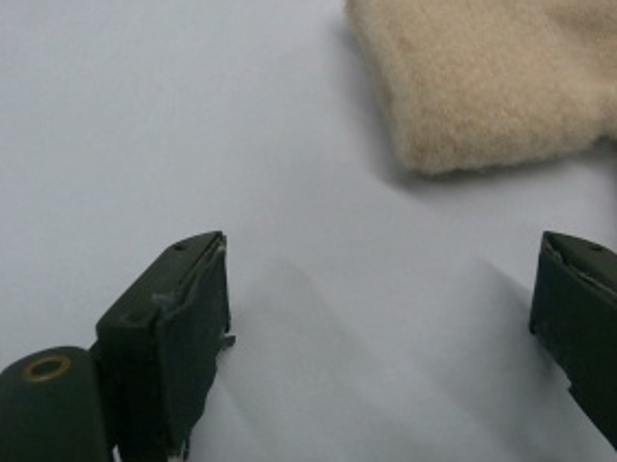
Operator: Tell me the distance from the viewpoint to point (576, 118). Measure in inches. Digits only.
Robot: 4.4
Operator: What is the direct line distance between point (369, 153) and the spot at (581, 75), in inches? Digits only.
Robot: 2.3
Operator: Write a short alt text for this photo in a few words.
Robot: Open black gripper near fuzzy tan fabric
Operator: depth of point (162, 197)
Measure in inches. Digits only.
Robot: 5.0
Operator: By how much does the camera's distance to point (295, 46) exceed its distance to point (585, 79), in inches? Digits only.
Robot: 1.4
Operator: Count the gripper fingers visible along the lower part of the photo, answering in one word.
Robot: Two
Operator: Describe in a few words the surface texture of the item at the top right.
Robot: soft and fuzzy
